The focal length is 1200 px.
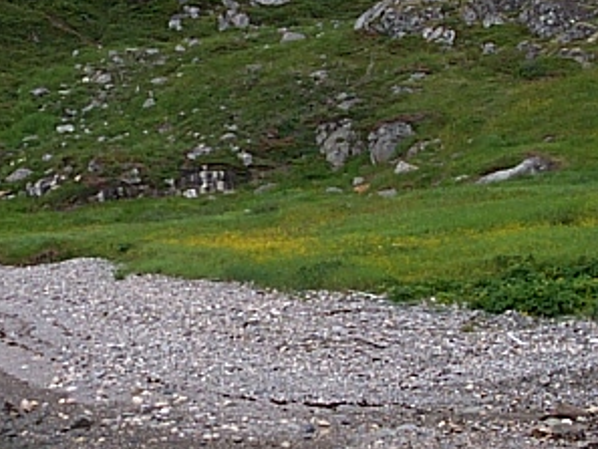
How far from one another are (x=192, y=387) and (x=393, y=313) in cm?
890

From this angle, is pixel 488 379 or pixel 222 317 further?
pixel 222 317

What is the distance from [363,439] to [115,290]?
25.2 meters

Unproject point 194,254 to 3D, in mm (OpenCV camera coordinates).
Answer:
(-4937, 1424, 56652)

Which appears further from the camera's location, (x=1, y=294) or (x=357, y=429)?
(x=1, y=294)

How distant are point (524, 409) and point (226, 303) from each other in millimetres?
17400

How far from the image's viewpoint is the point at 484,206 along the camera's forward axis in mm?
58135

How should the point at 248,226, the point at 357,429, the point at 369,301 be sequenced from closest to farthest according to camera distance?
1. the point at 357,429
2. the point at 369,301
3. the point at 248,226

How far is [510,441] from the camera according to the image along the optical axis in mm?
27335

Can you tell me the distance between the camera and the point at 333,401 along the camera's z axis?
103ft

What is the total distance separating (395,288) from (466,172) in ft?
101

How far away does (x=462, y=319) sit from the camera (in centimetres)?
3882

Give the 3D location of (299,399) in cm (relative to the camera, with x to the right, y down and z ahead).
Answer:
(0, 462, 3169)

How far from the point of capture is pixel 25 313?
5006 cm

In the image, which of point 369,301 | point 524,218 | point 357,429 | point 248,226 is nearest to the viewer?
point 357,429

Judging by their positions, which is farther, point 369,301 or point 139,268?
point 139,268

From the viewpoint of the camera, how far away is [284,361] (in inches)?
1403

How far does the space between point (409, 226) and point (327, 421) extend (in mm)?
26812

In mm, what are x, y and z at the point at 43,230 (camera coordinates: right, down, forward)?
(-16874, 355, 78238)

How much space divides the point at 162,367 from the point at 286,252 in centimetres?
1762

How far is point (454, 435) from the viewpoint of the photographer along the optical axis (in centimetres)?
2802

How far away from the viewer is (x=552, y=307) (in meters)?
38.5

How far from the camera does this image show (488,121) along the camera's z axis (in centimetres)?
8126
